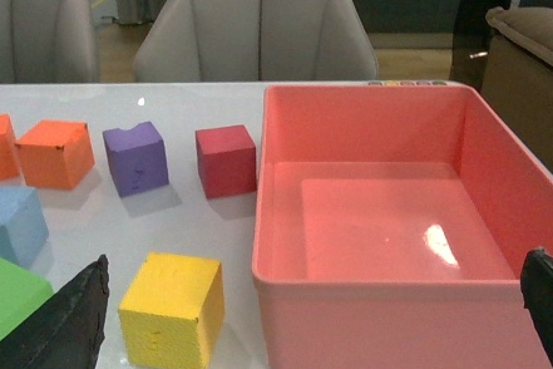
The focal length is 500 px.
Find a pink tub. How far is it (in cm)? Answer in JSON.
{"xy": [405, 206], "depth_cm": 55.4}
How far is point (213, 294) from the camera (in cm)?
38.1
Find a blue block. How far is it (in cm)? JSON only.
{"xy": [0, 221], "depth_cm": 44.0}
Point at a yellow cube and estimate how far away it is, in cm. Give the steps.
Position in the image: (173, 305)
Edge pixels: (162, 368), (180, 256)
Size in pixels = sqrt((180 - 162)**2 + (368 - 256)**2) = 113 px
True size ~ 8.3 cm
Depth = focal length * true size / size in pixels = 500 * 8.3 / 113 = 36.7 cm
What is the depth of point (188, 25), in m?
1.008
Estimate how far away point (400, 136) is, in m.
0.616
